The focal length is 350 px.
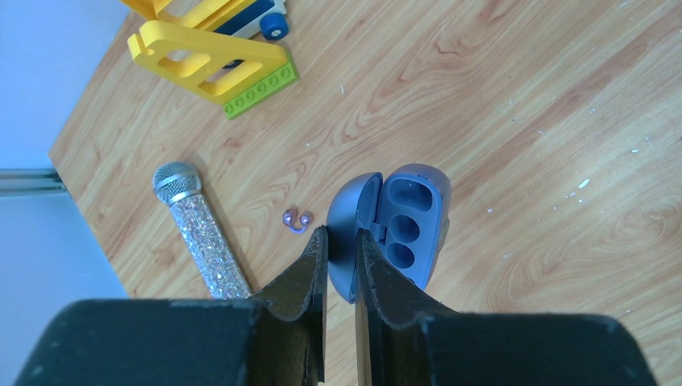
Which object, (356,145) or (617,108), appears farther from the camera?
(356,145)

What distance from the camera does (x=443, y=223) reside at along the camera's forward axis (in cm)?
15.4

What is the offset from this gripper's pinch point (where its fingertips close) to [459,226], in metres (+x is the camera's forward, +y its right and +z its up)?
(0.152, 0.099, -0.009)

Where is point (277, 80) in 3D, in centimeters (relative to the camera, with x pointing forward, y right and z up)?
(35.1, -7.1, 11.8)

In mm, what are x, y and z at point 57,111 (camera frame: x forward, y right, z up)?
(500, -421, 124)

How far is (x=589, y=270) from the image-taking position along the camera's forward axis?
0.26m

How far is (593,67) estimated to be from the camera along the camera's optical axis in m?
0.25

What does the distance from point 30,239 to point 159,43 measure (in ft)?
1.48

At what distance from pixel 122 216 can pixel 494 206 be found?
479 mm

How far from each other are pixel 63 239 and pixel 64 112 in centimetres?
19.5

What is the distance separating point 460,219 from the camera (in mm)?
300

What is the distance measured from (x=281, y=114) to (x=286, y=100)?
16 mm

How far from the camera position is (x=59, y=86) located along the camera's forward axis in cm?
47.2

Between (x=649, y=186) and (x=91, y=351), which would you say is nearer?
(x=91, y=351)

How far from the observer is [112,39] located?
46.3cm

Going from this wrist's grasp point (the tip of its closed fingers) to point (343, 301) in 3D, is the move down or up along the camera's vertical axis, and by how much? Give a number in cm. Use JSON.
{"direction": "down", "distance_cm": 9.0}

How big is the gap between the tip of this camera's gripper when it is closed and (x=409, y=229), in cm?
3.0

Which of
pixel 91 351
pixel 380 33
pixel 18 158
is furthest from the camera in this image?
pixel 18 158

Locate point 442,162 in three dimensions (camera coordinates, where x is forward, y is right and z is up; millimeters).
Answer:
(303, 83, 29)

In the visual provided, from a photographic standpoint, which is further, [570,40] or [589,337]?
[570,40]

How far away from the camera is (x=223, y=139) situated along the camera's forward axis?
399 mm

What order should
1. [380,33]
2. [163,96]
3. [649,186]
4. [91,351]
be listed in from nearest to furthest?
[91,351] → [649,186] → [380,33] → [163,96]

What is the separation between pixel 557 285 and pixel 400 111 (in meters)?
0.20

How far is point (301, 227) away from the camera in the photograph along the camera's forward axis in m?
0.36

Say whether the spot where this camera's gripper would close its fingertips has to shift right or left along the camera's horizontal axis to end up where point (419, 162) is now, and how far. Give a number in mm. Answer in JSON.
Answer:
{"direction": "right", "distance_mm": 66}

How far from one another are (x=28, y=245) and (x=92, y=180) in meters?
0.13

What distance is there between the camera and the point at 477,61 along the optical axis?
28.5 centimetres
